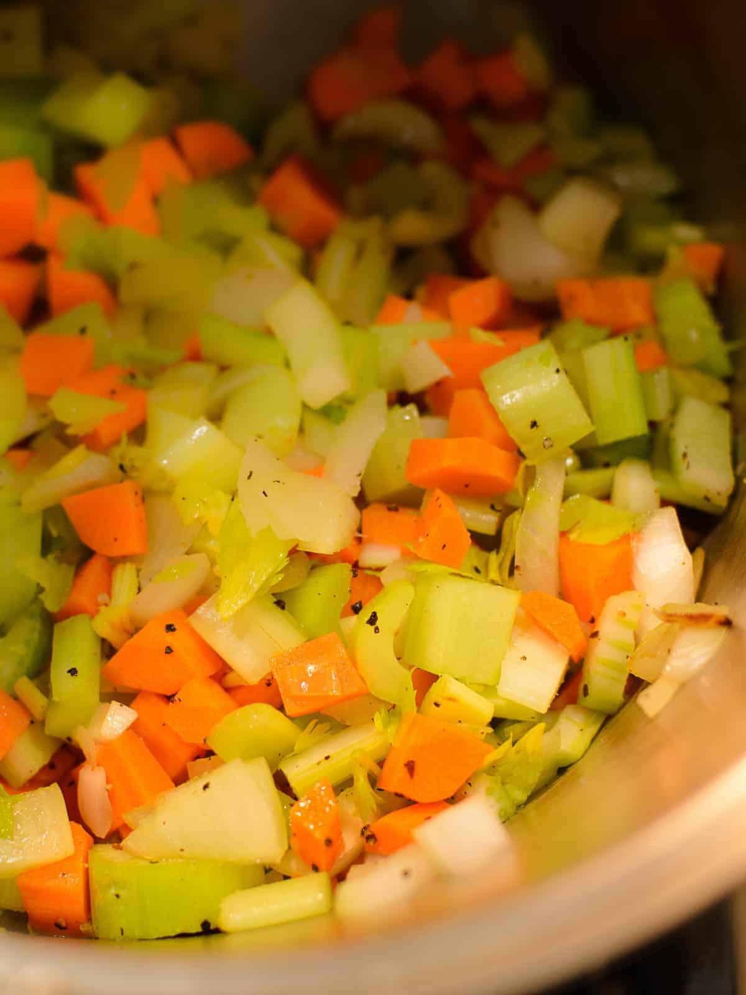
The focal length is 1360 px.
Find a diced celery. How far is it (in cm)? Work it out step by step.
Location: (158, 895)
Edge pixels: (91, 898), (260, 883)
Apparent size = sqrt((260 - 91)^2 + (898 - 883)^2) = 170 px
Physical size ≈ 2.1 cm
Depth = focal length * physical size / apparent size = 1360 * 2.1 / 170 = 16.8 cm
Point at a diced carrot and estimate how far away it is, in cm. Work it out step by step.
Location: (162, 657)
Edge pixels: (102, 671), (211, 647)
Apparent size = sqrt((211 - 102)^2 + (671 - 647)^2) = 112 px
Physical size ≈ 1.5 cm
Depth = focal length * physical size / apparent size = 1360 * 1.5 / 112 = 18.2 cm
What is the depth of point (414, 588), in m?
0.184
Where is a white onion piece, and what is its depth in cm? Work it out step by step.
Location: (661, 565)
Edge pixels: (654, 628), (664, 507)
Apparent size = sqrt((664 - 654)^2 + (628 - 507)^2) = 121 px
Physical size ≈ 1.7 cm
Depth = focal length * physical size / apparent size = 1360 * 1.7 / 121 = 19.1 cm
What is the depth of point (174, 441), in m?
0.199
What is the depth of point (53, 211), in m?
0.235
